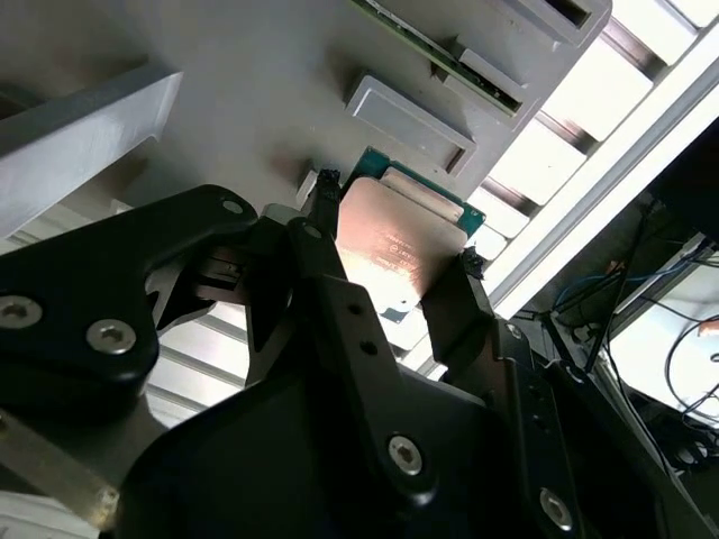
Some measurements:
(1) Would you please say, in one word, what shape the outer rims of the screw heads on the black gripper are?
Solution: Round
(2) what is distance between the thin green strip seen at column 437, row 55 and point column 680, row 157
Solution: 1121 millimeters
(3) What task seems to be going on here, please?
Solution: A robot gripper seems to be picking up or placing a computer chip.
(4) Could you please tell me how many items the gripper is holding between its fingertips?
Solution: The gripper is holding one item.
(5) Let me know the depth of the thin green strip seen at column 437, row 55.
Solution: 165 millimeters
